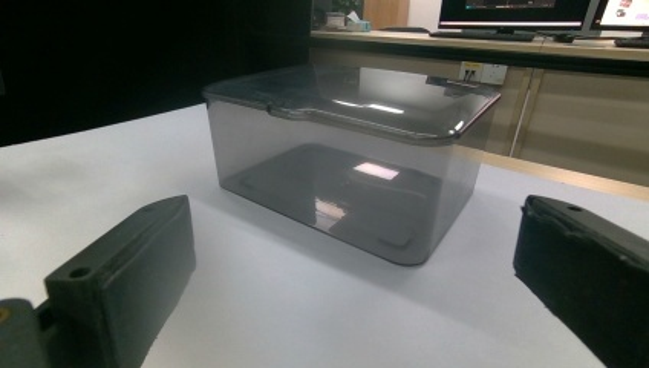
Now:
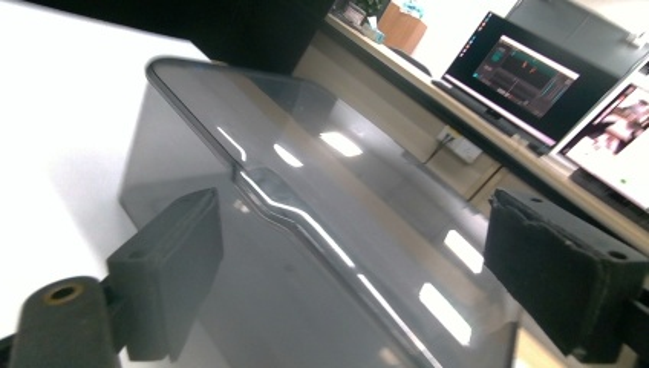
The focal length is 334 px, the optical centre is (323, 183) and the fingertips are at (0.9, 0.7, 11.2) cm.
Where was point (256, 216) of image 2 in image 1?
[290, 123]
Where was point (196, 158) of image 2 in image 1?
[249, 120]
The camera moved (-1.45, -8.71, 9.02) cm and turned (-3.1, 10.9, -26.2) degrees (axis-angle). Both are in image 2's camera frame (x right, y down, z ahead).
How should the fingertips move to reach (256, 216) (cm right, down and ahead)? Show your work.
In image 1: (290, 123)
Lens distortion: small
With the camera's turn undone = (290, 123) rotated by (3.1, -10.9, 26.2) degrees = (261, 79)
Parallax in y = 79 - 216 = -137 px
Pixels from centre = 79 - 183 = -104 px
Depth = (focal length * move down - pixels from centre * move ahead) / parallax = (334 * (-8.71) - (-104) * 9.02) / (-137) = (-2909.14 - (-938.08)) / (-137) = -1971.06 / (-137) = 14.4 cm
Right of the camera = (x - centre x) * depth / focal length = (256 - 323) * 14.4 / 334 = -2.9 cm
Down from the camera = (y - centre y) * depth / focal length = (216 - 183) * 14.4 / 334 = 1.4 cm
Offset = (right, down, depth) - fingertips = (-2.9, 1.4, 14.4) - (0.9, 0.7, 11.2) = (-3.8, 0.7, 3.2) cm
Would the fingertips close on that exact spot? no
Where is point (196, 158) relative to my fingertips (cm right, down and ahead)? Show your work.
In image 1: (249, 120)
Lens distortion: small
With the camera's turn undone = (249, 120) rotated by (3.1, -10.9, 26.2) degrees = (223, 55)
Parallax in y = 55 - 158 = -103 px
Pixels from centre = 55 - 183 = -128 px
Depth = (focal length * move down - pixels from centre * move ahead) / parallax = (334 * (-8.71) - (-128) * 9.02) / (-103) = (-2909.14 - (-1154.56)) / (-103) = -1754.58 / (-103) = 17.0 cm
Right of the camera = (x - centre x) * depth / focal length = (196 - 323) * 17.0 / 334 = -6.5 cm
Down from the camera = (y - centre y) * depth / focal length = (158 - 183) * 17.0 / 334 = -1.3 cm
Offset = (right, down, depth) - fingertips = (-6.5, -1.3, 17.0) - (0.9, 0.7, 11.2) = (-7.4, -2.0, 5.8) cm
Would the fingertips close on that exact spot? no
